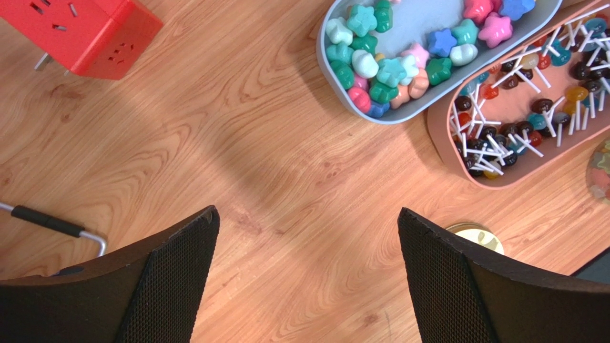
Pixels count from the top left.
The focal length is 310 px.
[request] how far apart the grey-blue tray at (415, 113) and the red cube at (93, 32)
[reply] 0.223 m
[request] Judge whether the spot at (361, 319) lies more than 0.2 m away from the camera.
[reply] yes
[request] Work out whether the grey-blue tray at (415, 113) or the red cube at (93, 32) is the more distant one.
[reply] the grey-blue tray
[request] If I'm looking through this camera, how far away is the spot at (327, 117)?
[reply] 0.275 m
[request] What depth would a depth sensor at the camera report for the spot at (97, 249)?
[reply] 0.280 m
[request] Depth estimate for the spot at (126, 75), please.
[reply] 0.249 m
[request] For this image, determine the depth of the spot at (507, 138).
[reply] 0.284 m
